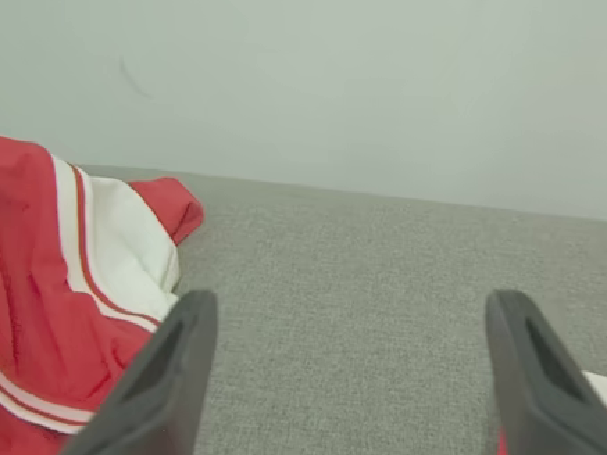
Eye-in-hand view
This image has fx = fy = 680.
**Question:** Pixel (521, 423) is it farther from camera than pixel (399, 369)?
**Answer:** No

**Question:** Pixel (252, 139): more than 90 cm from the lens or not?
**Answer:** No

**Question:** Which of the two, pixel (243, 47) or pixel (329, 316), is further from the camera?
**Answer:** Pixel (243, 47)

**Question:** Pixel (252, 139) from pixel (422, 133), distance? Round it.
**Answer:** ~16 cm

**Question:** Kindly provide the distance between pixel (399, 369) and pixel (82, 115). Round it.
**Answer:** ~47 cm

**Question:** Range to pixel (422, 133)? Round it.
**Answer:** ~62 cm

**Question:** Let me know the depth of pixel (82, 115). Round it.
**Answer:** ~65 cm

